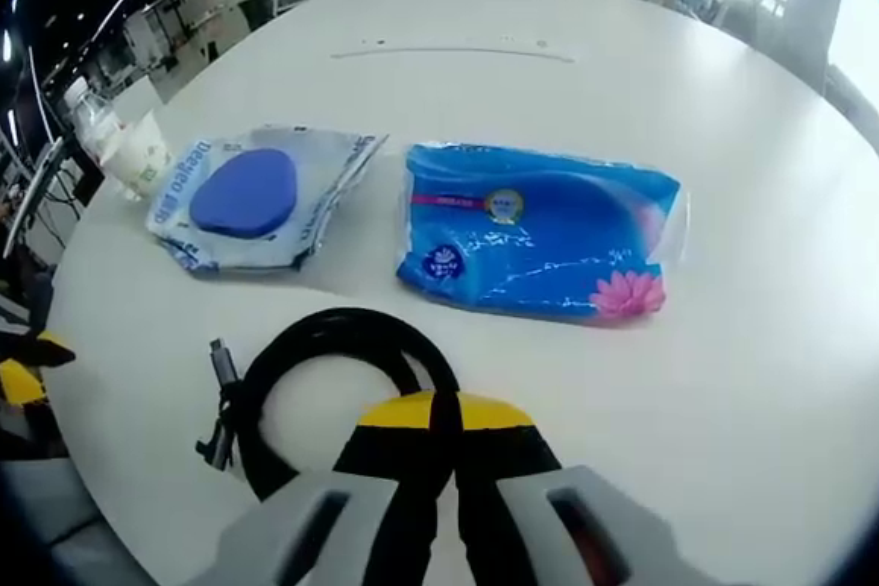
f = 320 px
Can you tell whether the blue tissue pack is broader than 190 mm?
A. No
B. Yes
Answer:
A
Depth of the dark blue round disc from the viewer?
A. 36 mm
B. 108 mm
C. 63 mm
D. 188 mm
Answer:
D
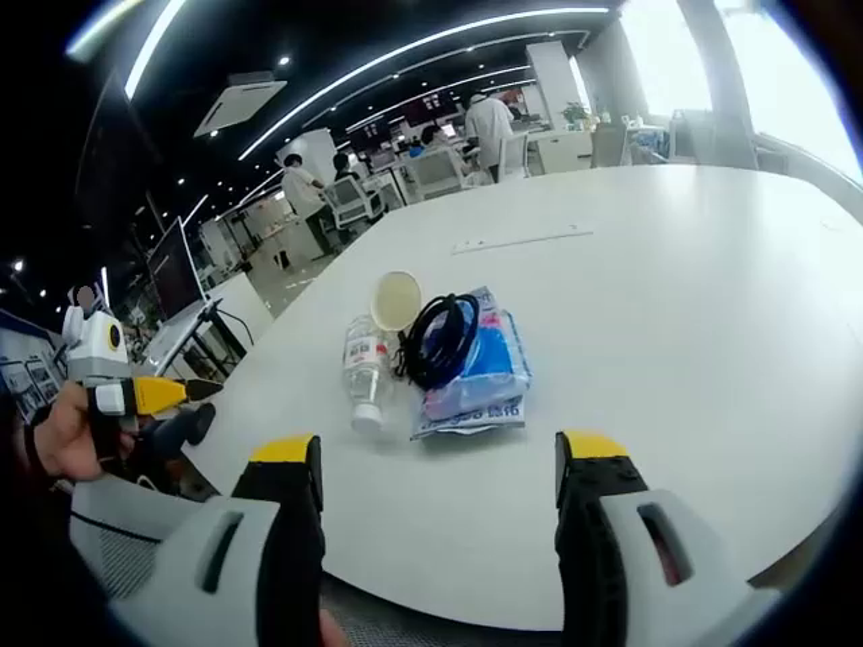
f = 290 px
Can you tell whether the paper cup is broader than 120 mm?
A. Yes
B. No
Answer:
B
Depth of the blue packet from the viewer?
A. 241 mm
B. 132 mm
Answer:
A
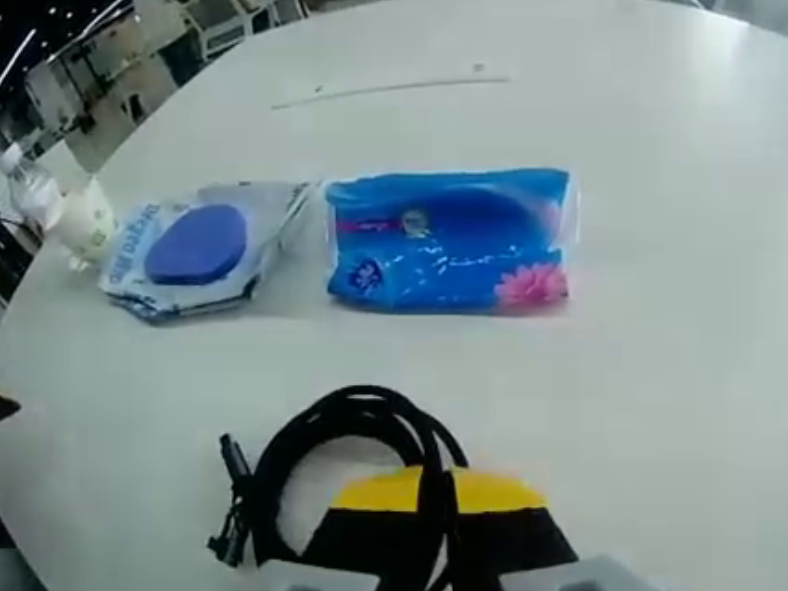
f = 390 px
Can you tell whether the tissue pack is broader than 100 mm?
A. Yes
B. No
Answer:
B
Depth of the tissue pack from the viewer?
A. 131 mm
B. 211 mm
Answer:
B
